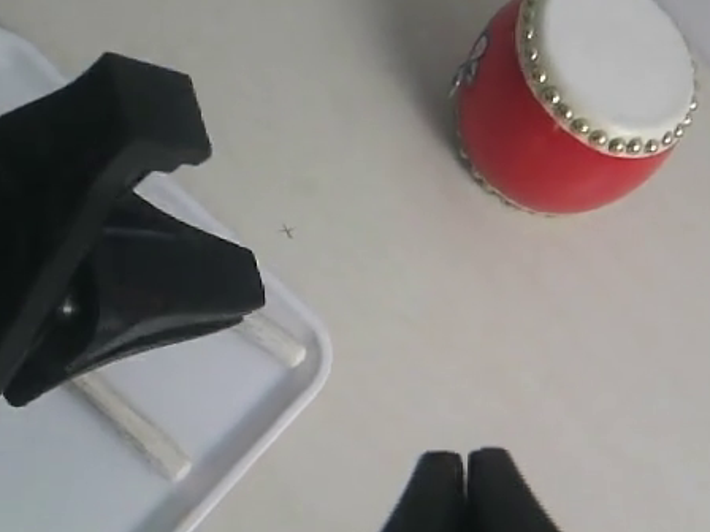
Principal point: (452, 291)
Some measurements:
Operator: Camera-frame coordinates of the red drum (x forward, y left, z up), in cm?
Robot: [42.8, -6.6, 11.1]
